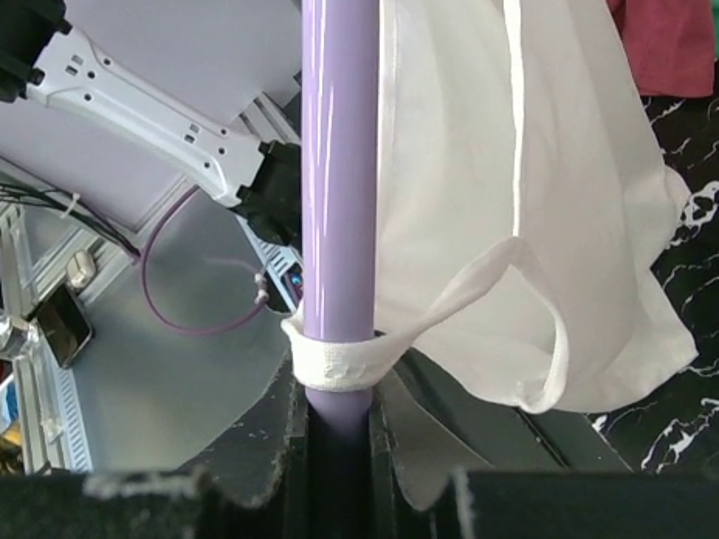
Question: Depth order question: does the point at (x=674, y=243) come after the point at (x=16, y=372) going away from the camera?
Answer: no

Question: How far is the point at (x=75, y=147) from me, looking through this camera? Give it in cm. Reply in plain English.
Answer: Approximately 80.1 centimetres.

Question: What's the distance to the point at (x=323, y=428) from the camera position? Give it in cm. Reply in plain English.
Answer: It's roughly 10.5 centimetres from the lens.

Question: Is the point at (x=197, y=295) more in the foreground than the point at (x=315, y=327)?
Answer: no

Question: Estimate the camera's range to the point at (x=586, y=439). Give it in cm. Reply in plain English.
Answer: It's 46.0 centimetres away.

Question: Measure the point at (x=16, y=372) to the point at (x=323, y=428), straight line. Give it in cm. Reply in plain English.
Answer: Around 99.5 centimetres, point to point.

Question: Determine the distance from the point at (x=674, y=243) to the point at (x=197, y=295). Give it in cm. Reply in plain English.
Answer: About 54.3 centimetres, straight-line.

